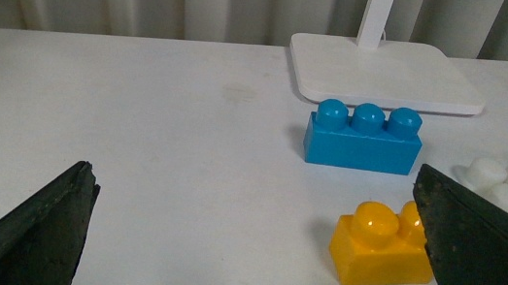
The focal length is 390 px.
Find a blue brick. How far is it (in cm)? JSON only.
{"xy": [364, 142], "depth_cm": 34.2}
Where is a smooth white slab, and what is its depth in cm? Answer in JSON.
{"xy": [394, 75], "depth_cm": 48.5}
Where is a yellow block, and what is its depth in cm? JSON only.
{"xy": [377, 244], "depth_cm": 24.2}
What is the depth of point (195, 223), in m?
0.302
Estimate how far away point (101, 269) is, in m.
0.265
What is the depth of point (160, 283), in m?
0.259
